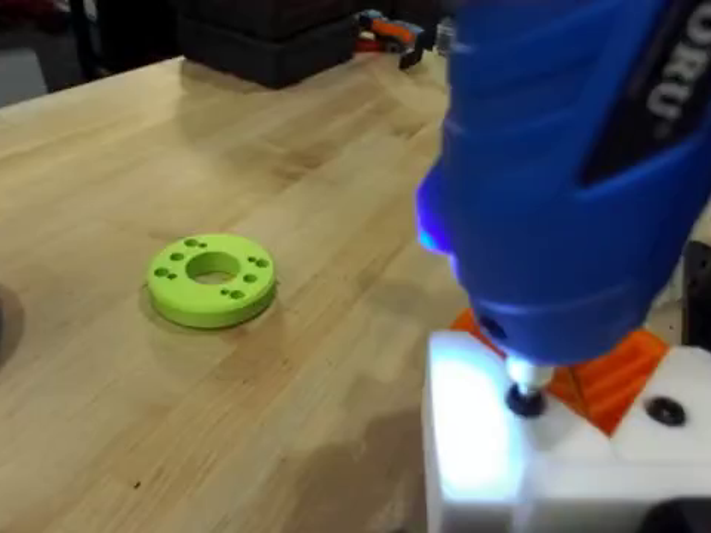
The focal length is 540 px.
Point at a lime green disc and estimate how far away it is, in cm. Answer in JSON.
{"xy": [212, 280], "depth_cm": 40.6}
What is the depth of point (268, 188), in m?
0.526
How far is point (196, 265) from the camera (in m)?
0.401
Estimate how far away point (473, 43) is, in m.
0.102
